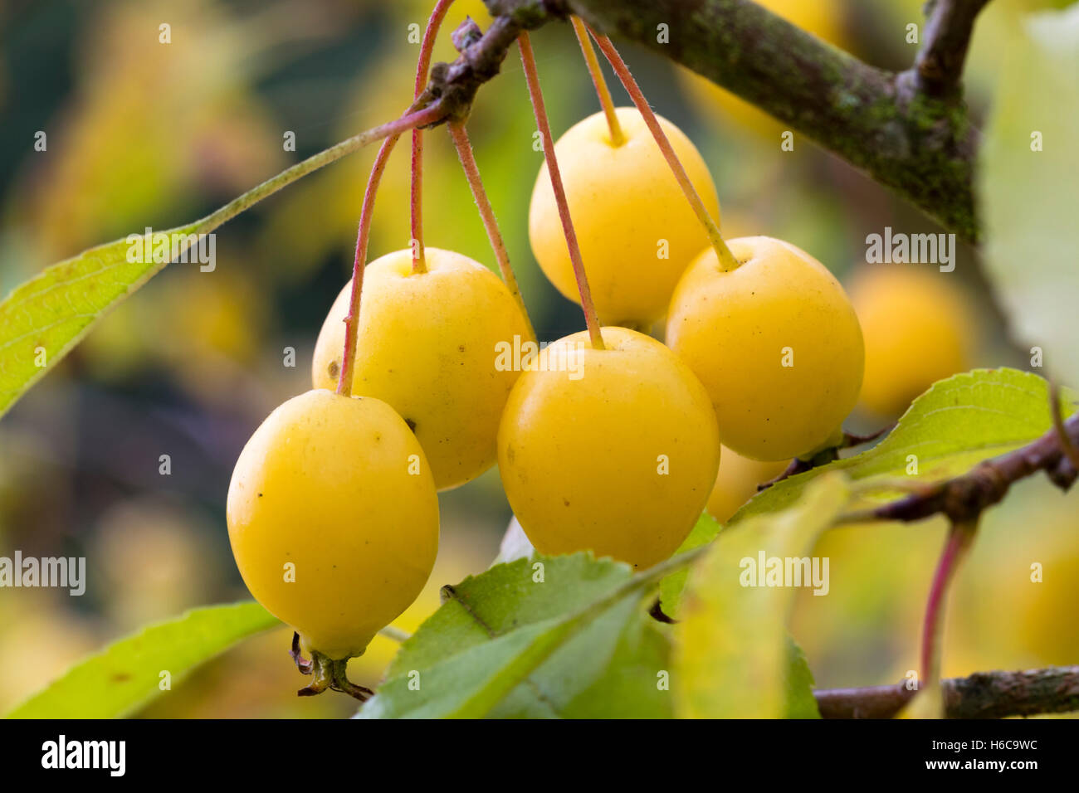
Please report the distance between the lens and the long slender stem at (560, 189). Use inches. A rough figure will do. 6 inches.
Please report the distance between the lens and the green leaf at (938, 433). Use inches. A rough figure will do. 6 inches.
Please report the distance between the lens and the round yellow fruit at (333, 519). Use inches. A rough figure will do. 6 inches.
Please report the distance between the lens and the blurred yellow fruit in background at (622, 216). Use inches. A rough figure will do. 7 inches.
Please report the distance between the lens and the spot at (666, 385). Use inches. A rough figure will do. 6 inches.
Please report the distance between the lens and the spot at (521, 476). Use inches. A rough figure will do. 6 inches.
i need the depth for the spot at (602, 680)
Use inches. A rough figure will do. 6 inches.
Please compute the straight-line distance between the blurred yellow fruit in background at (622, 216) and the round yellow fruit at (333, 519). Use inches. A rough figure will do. 2 inches.
